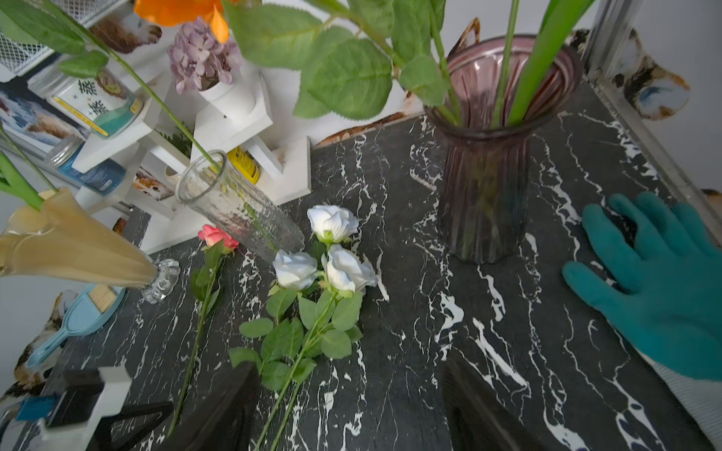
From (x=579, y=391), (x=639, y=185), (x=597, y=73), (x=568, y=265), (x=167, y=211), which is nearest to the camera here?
(x=579, y=391)

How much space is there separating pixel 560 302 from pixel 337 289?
0.853ft

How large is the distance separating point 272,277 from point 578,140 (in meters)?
0.512

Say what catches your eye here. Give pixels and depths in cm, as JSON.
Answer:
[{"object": "purple vase", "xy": [487, 175], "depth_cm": 21.7}]

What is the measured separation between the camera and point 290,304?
16.17 inches

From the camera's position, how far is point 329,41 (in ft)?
0.457

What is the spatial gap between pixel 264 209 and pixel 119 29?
15.41 inches

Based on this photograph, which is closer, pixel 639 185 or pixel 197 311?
pixel 639 185

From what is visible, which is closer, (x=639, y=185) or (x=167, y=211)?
(x=639, y=185)

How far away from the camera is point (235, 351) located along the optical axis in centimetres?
34.8

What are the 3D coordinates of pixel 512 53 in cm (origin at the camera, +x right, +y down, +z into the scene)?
(12.5, -12.5, 19.4)

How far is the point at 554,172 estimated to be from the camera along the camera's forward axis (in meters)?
0.349

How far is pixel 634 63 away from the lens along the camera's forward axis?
1.223ft

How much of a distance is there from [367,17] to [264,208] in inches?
9.91

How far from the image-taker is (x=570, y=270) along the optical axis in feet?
0.904

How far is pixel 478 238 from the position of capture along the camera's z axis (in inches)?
11.27

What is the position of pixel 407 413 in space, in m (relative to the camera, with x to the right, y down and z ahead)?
(0.065, 0.196, 0.286)

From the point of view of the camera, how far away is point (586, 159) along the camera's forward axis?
341 millimetres
